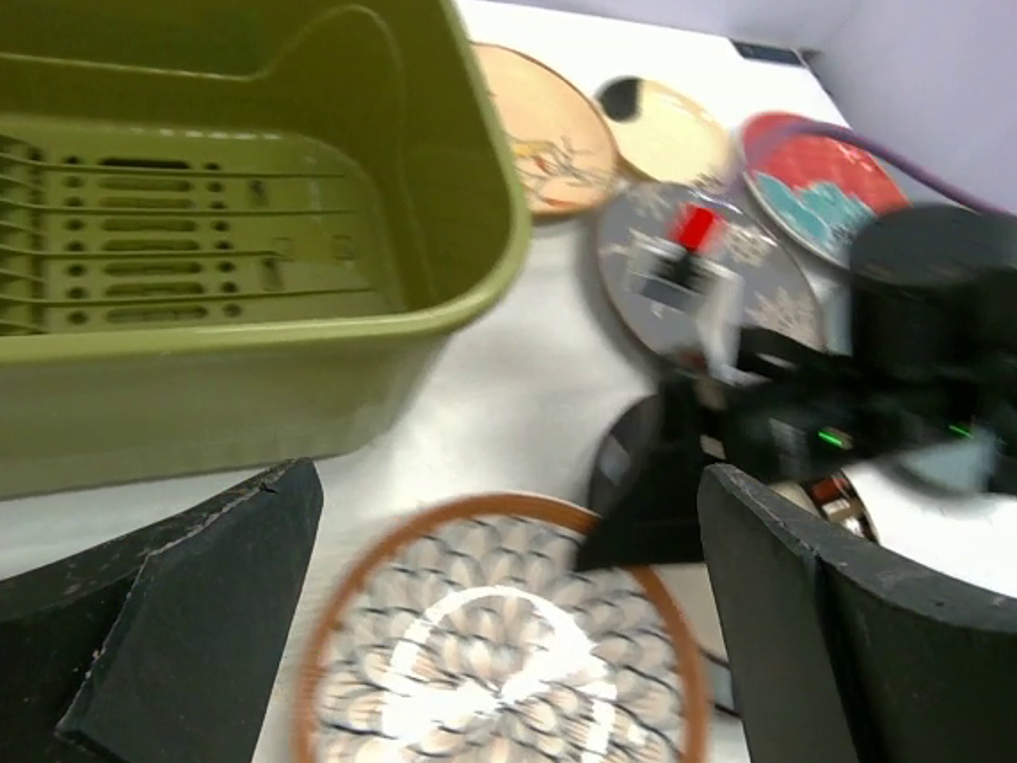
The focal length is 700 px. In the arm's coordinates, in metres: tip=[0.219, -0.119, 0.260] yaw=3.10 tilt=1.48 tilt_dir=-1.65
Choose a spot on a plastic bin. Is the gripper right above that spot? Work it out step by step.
Plastic bin: at (249, 201)
Spot straight below the gripper: (342, 683)
Error right in the image: about -0.104 m
Error up in the image: about 0.282 m
Image right, in the arm's axes = (cos(yaw), sin(yaw)) = (cos(3.10), sin(3.10)) = (-0.999, 0.042)
Image up, in the arm's axes = (-sin(yaw), cos(yaw)) = (-0.042, -0.999)
Move = error right * image right + error up * image up = -0.104 * (-0.999, 0.042) + 0.282 * (-0.042, -0.999) = (0.092, -0.286) m
Target = tip + move = (0.219, -0.119) + (0.092, -0.286) = (0.311, -0.405) m
Length of the move = sqrt(0.092^2 + (-0.286)^2) = 0.300 m
Lined up (within 0.02 m)? 0.300 >= 0.02, so no
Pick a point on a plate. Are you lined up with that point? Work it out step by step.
Plate: at (486, 682)
Spot straight below the gripper: (342, 683)
Error right in the image: about 0.071 m
Error up in the image: about 0.007 m
Image right, in the arm's axes = (cos(yaw), sin(yaw)) = (cos(3.10), sin(3.10)) = (-0.999, 0.042)
Image up, in the arm's axes = (-sin(yaw), cos(yaw)) = (-0.042, -0.999)
Move = error right * image right + error up * image up = 0.071 * (-0.999, 0.042) + 0.007 * (-0.042, -0.999) = (-0.071, -0.004) m
Target = tip + move = (0.219, -0.119) + (-0.071, -0.004) = (0.148, -0.123) m
Length of the move = sqrt((-0.071)^2 + (-0.004)^2) = 0.071 m
Lined up (within 0.02 m)? 0.071 >= 0.02, so no
